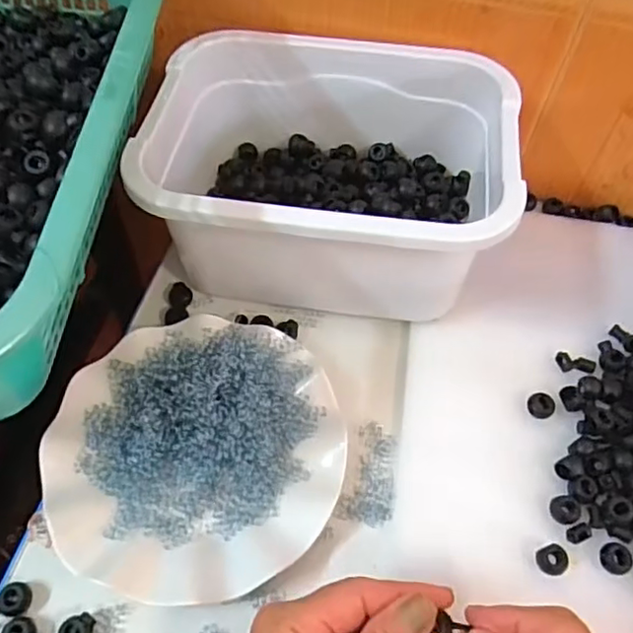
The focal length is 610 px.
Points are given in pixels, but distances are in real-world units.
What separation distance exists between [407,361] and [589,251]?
0.194m

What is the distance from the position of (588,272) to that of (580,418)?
0.455ft

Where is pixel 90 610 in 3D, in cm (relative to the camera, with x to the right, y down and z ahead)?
(-13.0, 16.9, 34.9)

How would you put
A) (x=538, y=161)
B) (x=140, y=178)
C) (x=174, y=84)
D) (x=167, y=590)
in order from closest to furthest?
(x=167, y=590)
(x=140, y=178)
(x=174, y=84)
(x=538, y=161)

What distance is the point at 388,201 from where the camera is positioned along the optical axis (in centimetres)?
45.3

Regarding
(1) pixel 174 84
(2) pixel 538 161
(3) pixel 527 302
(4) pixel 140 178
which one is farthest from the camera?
(2) pixel 538 161

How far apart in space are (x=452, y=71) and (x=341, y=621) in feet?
1.237

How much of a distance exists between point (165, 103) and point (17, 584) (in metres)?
0.316

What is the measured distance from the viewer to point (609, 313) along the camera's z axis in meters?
0.470

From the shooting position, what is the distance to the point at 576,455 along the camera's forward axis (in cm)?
39.0

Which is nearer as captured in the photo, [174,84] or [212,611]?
[212,611]

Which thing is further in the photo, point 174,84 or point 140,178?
point 174,84

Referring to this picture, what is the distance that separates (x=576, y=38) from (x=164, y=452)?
407 millimetres

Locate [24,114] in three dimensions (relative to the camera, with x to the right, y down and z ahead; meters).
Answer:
(-0.163, -0.113, 0.340)

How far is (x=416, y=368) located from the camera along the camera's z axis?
44.4cm

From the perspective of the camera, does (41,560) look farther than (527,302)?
No

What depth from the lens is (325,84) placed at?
1.597 feet

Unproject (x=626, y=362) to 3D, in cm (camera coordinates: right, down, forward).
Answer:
(22.5, 3.3, 44.2)

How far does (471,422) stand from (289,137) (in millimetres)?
280

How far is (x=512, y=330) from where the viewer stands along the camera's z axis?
0.464m

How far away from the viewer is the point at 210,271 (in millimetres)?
459

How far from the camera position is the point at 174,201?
36.1 centimetres

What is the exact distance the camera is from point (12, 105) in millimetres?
348
